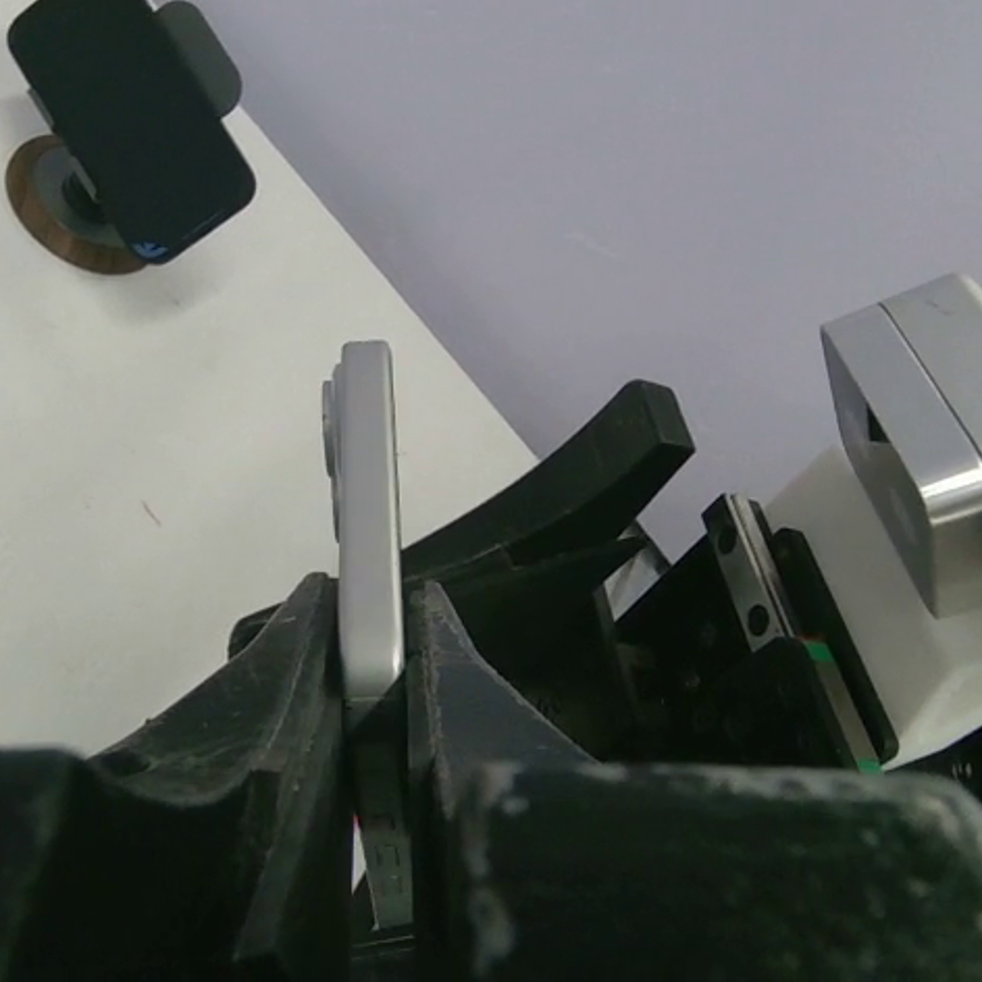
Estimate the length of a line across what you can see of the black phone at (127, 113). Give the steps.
Physical size ≈ 7.3 cm
Opposite edges: (70, 148), (191, 75)
Size in pixels = √((191 − 70)² + (148 − 75)²) = 141 px
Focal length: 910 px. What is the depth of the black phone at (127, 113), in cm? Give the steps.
Depth = focal length × physical size / size in pixels = 910 × 7.3 / 141 = 47.1 cm
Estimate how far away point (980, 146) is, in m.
0.52
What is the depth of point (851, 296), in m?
0.59
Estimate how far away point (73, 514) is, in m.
0.45
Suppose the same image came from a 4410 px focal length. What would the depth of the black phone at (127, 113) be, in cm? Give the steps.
Depth = focal length × physical size / size in pixels = 4410 × 7.3 / 141 = 228.3 cm
